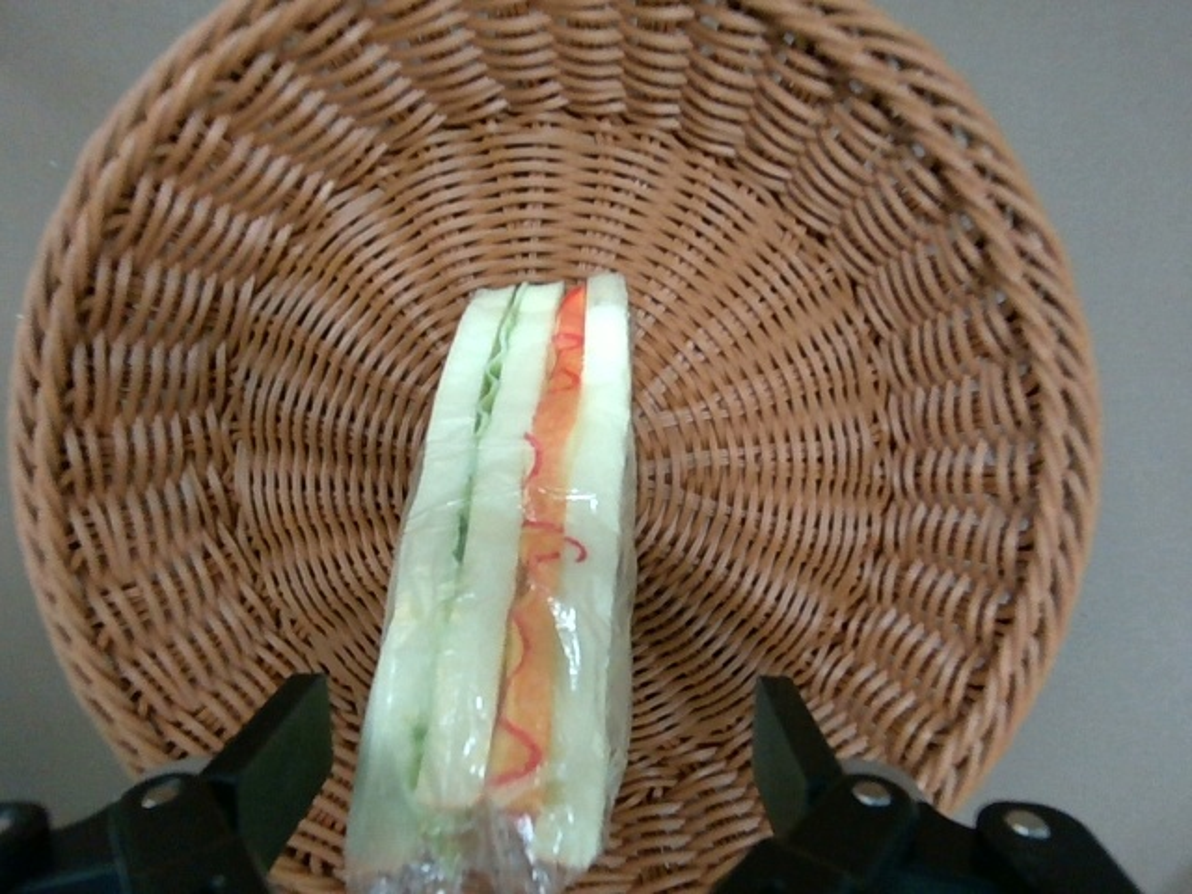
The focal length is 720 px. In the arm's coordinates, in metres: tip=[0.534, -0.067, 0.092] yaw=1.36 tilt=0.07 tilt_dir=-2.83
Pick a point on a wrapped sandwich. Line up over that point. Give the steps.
Wrapped sandwich: at (513, 596)
Going straight down, the gripper lands at: (547, 688)
Gap right in the picture ≈ -0.005 m
Gap up in the picture ≈ 0.025 m
Picture right, in the arm's axes = (cos(yaw), sin(yaw)) = (cos(1.36), sin(1.36)) = (0.209, 0.978)
Picture up, in the arm's axes = (-sin(yaw), cos(yaw)) = (-0.978, 0.209)
Move = gap right * picture right + gap up * picture up = -0.005 * (0.209, 0.978) + 0.025 * (-0.978, 0.209) = (-0.025, 0.000) m
New position = tip + move = (0.534, -0.067) + (-0.025, 0.000) = (0.509, -0.067) m
Length of the move = sqrt((-0.025)^2 + 0.000^2) = 0.025 m
Already lined up (within 0.02 m)? 0.025 >= 0.02, so no
